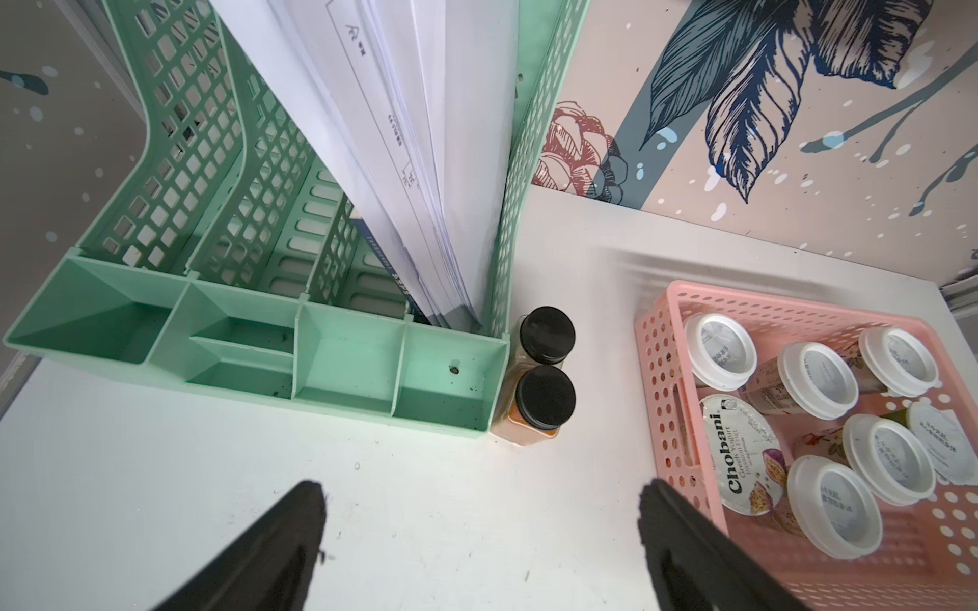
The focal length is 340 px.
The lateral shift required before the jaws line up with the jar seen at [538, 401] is 40 mm right.
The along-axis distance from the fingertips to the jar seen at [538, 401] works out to 126 mm.
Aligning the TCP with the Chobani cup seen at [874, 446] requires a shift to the right.
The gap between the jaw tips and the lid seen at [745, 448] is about 336 mm.
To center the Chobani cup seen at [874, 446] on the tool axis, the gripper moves 354 mm right and 164 mm down.
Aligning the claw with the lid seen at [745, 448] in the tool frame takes 241 mm right and 170 mm down.
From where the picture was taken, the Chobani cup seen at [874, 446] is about 309 mm away.
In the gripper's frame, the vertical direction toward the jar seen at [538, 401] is down.
